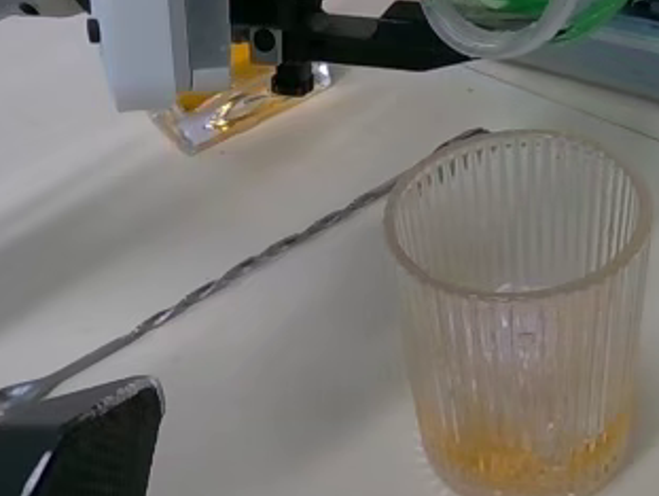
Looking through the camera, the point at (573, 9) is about 229 millimeters away.
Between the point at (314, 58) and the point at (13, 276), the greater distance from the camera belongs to the point at (13, 276).
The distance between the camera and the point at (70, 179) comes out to 430 millimeters.
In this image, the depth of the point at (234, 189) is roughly 398 millimeters.
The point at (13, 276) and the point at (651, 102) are 303 millimeters apart.
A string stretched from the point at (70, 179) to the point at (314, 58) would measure 210 millimeters.
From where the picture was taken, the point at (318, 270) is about 344 millimeters away.
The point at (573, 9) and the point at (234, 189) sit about 205 millimeters from each other.
